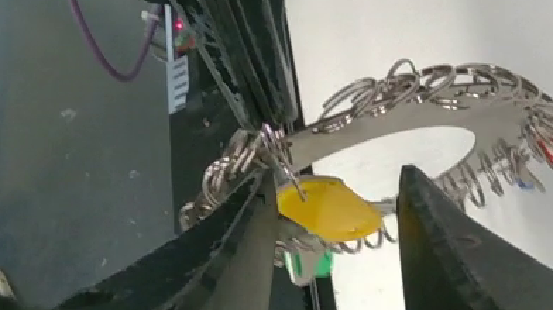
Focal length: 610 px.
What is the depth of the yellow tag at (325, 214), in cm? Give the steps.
True span ~ 1.9 cm
Edge pixels: (315, 233), (344, 184)
Span in the image = sqrt((344 - 315)**2 + (233 - 184)**2) = 57 px
Depth = focal length * true span / span in the image = 610 * 1.9 / 57 = 20.3 cm
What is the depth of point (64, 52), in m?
0.73
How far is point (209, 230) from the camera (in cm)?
10.1
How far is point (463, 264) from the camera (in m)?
0.09
